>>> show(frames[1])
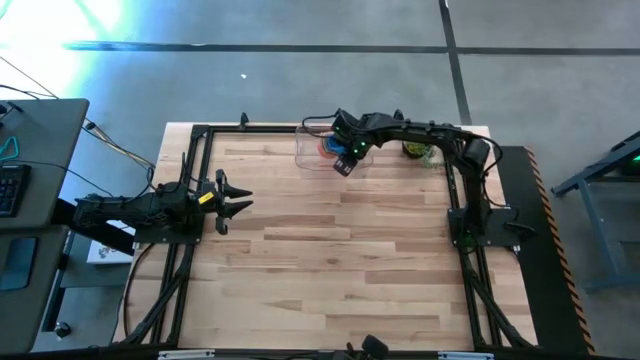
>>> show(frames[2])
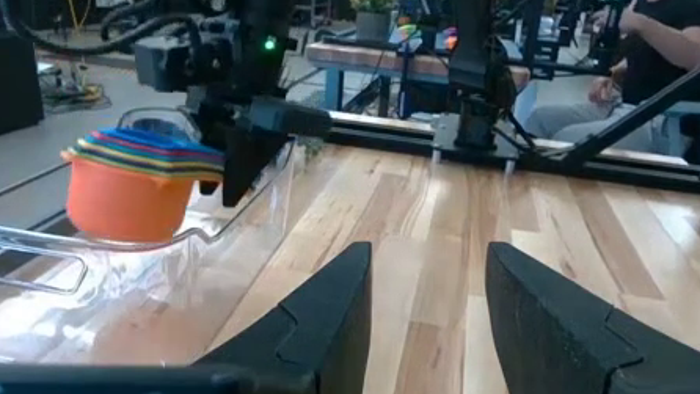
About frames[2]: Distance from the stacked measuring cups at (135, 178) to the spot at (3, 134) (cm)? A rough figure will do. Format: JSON {"answer_cm": 327}
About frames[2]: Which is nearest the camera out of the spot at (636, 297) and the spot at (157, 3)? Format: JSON {"answer": "spot at (157, 3)"}
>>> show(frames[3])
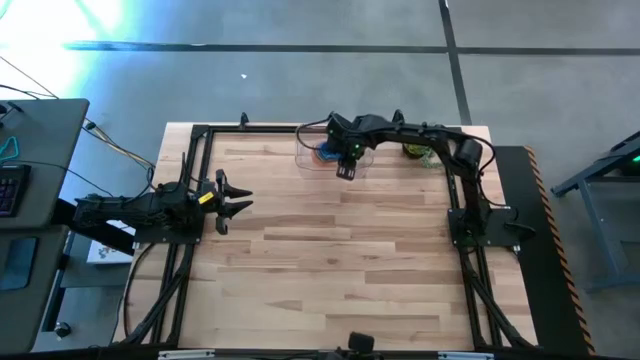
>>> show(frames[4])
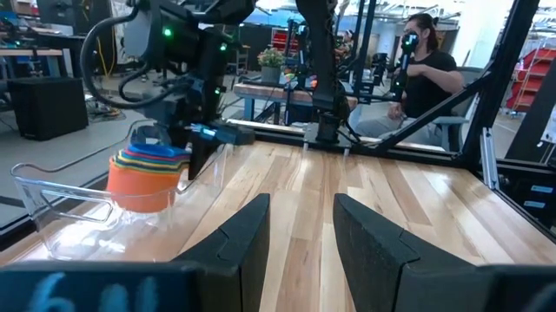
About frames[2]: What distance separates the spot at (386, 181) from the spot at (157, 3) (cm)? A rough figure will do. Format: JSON {"answer_cm": 37}
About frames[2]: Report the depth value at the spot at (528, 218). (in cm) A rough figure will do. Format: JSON {"answer_cm": 58}
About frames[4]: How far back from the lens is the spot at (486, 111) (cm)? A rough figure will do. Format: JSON {"answer_cm": 67}
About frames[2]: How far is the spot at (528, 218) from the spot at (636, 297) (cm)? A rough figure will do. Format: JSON {"answer_cm": 16}
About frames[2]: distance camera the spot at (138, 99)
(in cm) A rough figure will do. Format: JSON {"answer_cm": 377}
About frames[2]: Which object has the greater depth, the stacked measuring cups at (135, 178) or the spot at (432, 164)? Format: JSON {"answer": "spot at (432, 164)"}
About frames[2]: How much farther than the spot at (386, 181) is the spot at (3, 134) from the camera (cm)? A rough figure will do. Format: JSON {"answer_cm": 238}
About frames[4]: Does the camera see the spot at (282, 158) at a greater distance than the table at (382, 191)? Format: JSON {"answer": true}
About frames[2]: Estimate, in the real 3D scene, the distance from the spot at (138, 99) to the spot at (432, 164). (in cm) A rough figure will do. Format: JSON {"answer_cm": 351}
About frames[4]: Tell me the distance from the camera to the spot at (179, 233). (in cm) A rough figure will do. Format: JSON {"answer_cm": 38}
